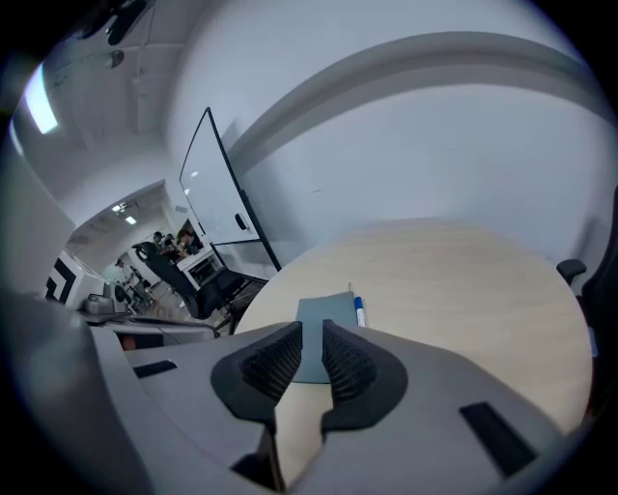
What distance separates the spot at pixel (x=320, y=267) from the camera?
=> Around 0.576 m.
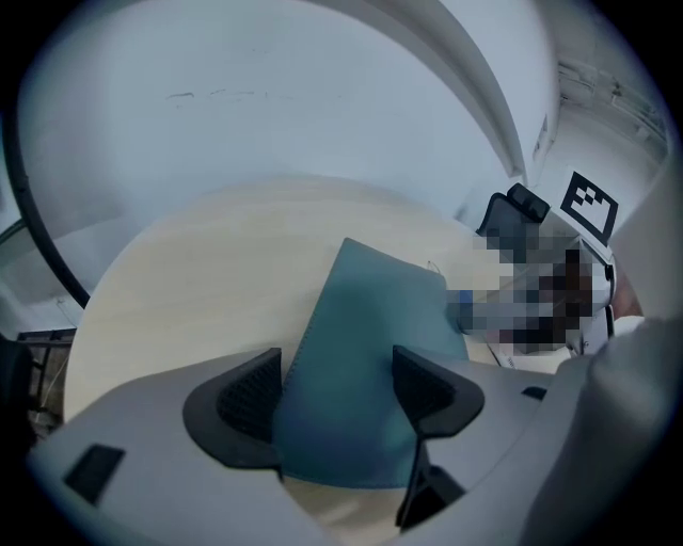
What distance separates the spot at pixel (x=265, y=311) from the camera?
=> Around 0.135 m.
